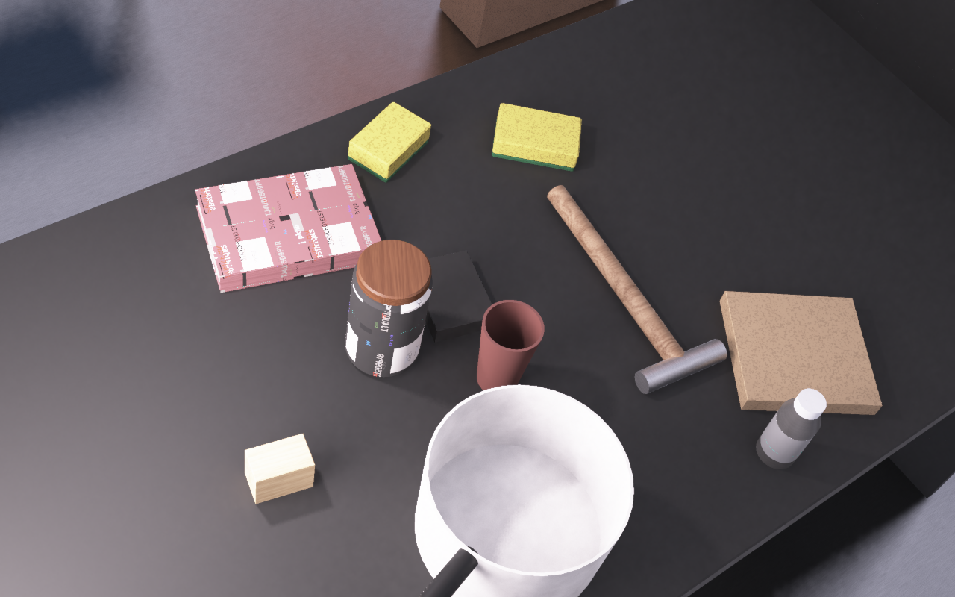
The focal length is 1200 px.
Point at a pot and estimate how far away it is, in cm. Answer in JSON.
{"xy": [521, 496], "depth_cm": 124.0}
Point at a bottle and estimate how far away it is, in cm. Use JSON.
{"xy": [791, 429], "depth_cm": 125.2}
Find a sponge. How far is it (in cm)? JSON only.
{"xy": [537, 137], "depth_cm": 150.8}
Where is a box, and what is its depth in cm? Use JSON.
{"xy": [798, 351], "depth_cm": 138.2}
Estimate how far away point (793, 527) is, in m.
1.965
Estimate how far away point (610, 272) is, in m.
1.410
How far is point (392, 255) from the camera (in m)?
1.215
